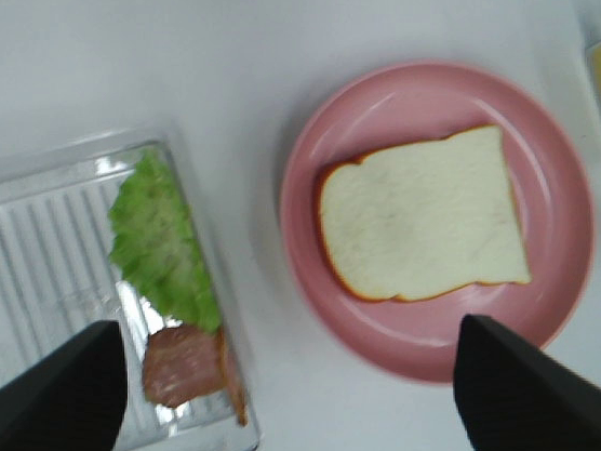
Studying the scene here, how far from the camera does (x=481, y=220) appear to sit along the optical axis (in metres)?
0.351

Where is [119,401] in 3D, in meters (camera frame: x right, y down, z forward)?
(-0.039, 0.038, 0.115)

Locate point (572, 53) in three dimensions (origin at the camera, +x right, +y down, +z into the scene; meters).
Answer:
(0.196, -0.124, 0.391)

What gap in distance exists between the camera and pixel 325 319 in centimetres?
33.4

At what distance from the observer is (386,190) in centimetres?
34.1

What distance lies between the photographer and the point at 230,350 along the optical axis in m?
0.347

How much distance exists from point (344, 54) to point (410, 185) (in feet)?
0.331

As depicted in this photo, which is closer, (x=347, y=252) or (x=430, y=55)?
(x=347, y=252)

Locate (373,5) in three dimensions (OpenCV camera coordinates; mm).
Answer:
(50, -150, 366)

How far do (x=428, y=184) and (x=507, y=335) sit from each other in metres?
0.246

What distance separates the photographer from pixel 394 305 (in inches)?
14.18

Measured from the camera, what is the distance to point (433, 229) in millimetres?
345

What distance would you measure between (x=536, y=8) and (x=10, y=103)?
362 millimetres

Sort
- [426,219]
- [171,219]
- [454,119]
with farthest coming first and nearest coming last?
[454,119], [426,219], [171,219]

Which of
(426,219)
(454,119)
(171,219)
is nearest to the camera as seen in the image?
(171,219)

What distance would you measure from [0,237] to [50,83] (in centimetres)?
10.0

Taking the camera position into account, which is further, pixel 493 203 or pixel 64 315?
pixel 493 203

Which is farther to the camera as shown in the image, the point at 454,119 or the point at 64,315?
the point at 454,119

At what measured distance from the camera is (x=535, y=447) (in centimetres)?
9.0

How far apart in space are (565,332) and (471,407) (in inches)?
12.42

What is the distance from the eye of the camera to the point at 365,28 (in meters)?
0.365

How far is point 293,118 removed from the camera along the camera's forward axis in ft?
1.168

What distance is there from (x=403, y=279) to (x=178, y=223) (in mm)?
145
